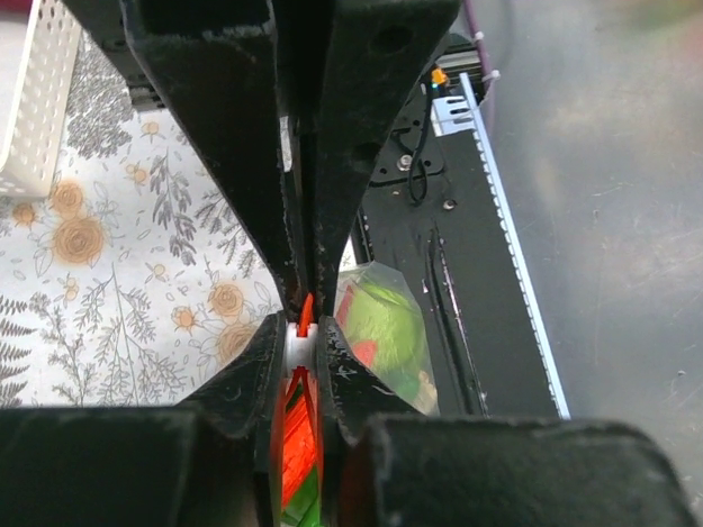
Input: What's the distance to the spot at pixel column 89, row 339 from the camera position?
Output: 38.2 centimetres
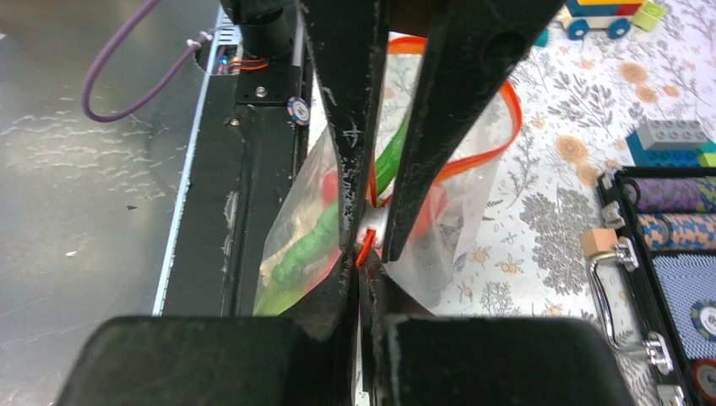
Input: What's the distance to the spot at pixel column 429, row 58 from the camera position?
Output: 7.7 centimetres
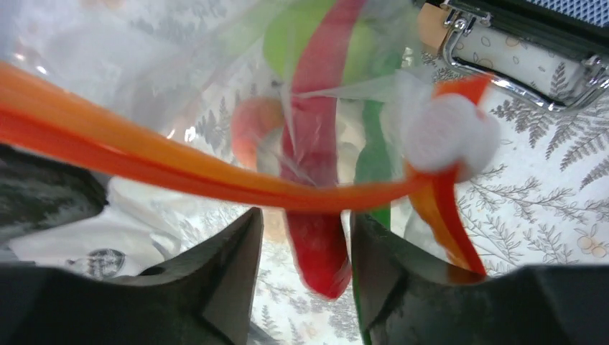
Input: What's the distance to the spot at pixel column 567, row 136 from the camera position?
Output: 22.1 centimetres
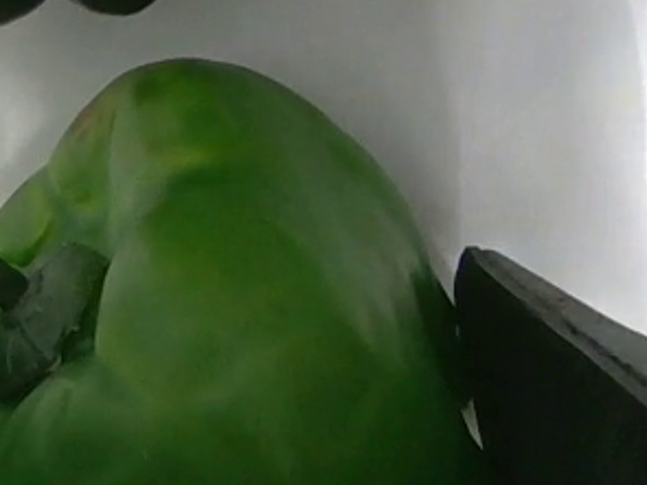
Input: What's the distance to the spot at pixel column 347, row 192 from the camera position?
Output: 12.3 centimetres
